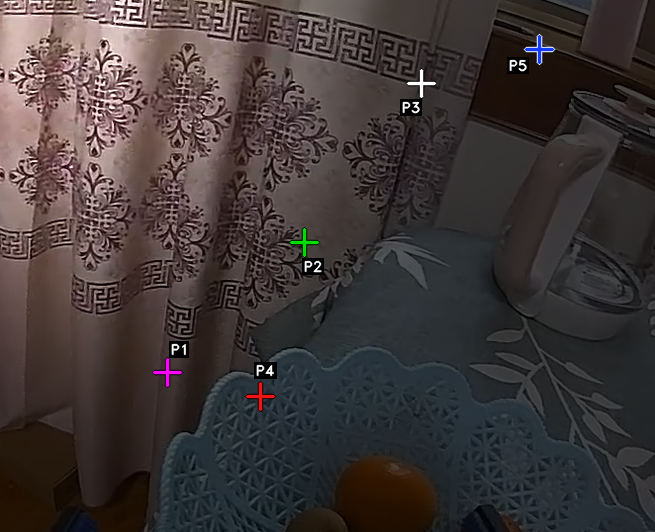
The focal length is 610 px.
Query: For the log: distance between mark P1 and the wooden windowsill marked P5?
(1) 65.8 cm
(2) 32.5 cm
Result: 1
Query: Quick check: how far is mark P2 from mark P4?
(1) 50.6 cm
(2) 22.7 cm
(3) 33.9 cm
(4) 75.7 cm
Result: 1
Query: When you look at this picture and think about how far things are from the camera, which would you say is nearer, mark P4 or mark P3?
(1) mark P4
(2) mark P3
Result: 1
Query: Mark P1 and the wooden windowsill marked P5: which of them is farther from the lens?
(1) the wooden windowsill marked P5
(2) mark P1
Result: 2
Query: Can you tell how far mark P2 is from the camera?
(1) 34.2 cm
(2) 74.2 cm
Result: 2
